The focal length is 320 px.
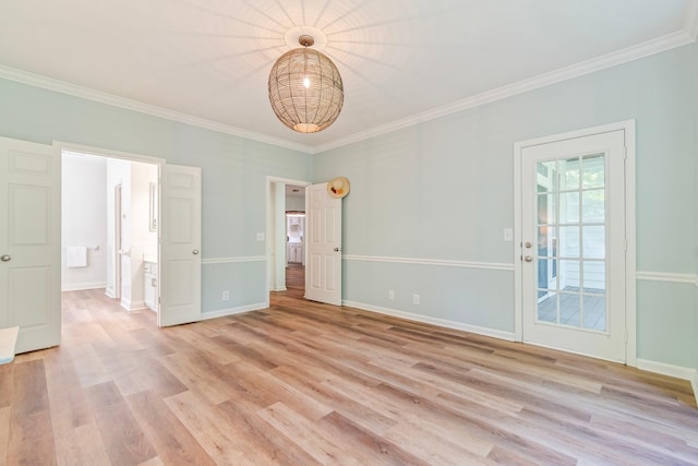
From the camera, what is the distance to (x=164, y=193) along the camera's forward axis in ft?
13.1

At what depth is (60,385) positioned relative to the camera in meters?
2.43

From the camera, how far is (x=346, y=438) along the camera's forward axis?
1833 mm

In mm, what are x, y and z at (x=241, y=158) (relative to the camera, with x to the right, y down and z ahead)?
(-1619, -1118, 4816)

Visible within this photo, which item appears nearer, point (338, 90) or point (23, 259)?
point (338, 90)

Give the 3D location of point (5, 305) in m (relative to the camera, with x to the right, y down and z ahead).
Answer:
(-3.22, 0.68, 3.00)

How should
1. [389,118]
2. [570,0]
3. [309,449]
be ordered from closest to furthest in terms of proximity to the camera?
[309,449] → [570,0] → [389,118]

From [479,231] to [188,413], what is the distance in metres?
3.25

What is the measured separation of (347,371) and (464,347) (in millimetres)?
1307

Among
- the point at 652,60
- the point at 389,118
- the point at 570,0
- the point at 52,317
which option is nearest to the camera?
the point at 570,0

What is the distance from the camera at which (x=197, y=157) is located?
437cm

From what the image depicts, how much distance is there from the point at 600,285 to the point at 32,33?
526 centimetres

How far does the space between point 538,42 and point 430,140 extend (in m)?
1.62

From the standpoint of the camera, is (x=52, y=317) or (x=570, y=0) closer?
(x=570, y=0)

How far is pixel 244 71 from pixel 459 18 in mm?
1963

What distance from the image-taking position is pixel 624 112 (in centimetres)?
283

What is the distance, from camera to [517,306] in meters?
3.40

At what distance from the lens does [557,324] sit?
3178 millimetres

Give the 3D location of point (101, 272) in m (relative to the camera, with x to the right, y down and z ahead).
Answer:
(-5.53, 0.88, 7.16)

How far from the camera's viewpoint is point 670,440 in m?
1.81

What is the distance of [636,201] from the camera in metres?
2.75

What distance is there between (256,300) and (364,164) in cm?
270

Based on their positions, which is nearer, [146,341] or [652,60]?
[652,60]
